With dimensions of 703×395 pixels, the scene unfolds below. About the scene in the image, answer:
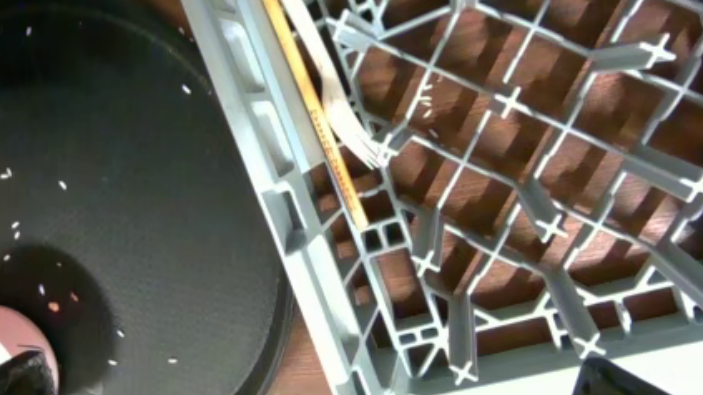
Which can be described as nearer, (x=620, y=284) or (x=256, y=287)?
(x=620, y=284)

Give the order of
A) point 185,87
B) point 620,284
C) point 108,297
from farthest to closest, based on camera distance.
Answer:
point 108,297 → point 185,87 → point 620,284

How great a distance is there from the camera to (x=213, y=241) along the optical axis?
14.06 inches

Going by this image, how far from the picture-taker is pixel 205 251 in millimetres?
360

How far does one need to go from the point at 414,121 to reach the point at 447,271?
0.091m

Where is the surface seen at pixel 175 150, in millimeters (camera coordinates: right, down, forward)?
(-117, -31, 348)

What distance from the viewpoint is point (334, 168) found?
1.017 feet

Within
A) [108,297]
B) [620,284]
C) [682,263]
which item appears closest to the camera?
[682,263]

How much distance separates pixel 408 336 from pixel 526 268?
3.15 inches

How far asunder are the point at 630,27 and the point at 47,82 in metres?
0.358

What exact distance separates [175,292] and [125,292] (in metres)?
0.041

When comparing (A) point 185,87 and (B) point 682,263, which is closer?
(B) point 682,263

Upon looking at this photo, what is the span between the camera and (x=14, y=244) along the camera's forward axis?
38.9cm

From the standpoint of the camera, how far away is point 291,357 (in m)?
0.370

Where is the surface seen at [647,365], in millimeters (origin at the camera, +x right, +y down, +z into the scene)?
(154, 88, 296)

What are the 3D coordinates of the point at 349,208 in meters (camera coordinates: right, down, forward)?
(-0.002, 0.006, 0.316)

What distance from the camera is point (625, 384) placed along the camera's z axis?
0.084 metres

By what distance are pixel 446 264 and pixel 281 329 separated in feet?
0.376

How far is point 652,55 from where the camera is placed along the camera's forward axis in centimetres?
20.6

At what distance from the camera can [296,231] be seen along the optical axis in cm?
24.5

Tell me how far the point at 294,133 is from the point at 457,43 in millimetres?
104

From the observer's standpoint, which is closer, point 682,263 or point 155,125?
point 682,263

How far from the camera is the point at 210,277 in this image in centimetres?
36.4
